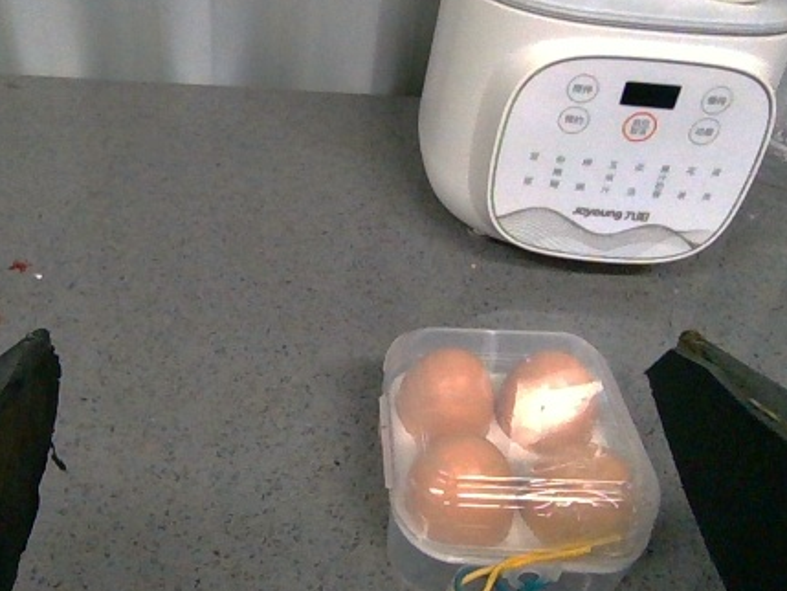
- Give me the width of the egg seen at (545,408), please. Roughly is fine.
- approximately 4 cm
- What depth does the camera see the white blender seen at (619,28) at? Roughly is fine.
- approximately 39 cm
